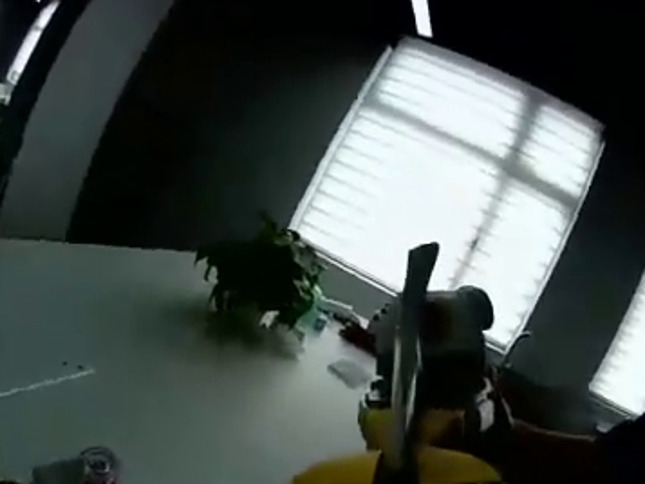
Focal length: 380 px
spatial distance the point at (x=183, y=116) to the point at (x=232, y=307) (metres) = 2.56
spatial distance the point at (x=546, y=118) to the point at (x=508, y=246) (metres) = 1.00
spatial distance the point at (x=94, y=71) to the point at (x=232, y=147) (metres) = 1.31
more remote of the point at (x=546, y=118) and the point at (x=232, y=147) = point at (x=232, y=147)
distance camera to the point at (x=183, y=116) (metres) = 3.10
